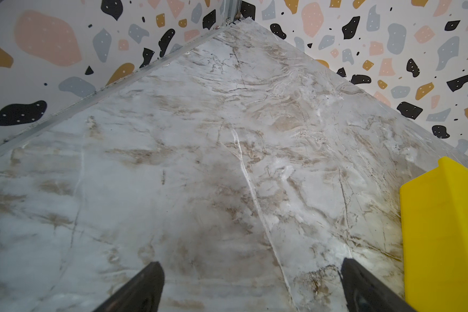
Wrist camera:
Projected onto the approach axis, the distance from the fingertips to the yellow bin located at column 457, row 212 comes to 96 millimeters.
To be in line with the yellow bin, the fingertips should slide 232 millimeters right.
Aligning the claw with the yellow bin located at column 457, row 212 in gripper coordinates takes 232 millimeters right and 44 millimeters down.
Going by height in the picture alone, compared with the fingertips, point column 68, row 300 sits lower.
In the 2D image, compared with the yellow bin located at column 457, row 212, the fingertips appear lower.
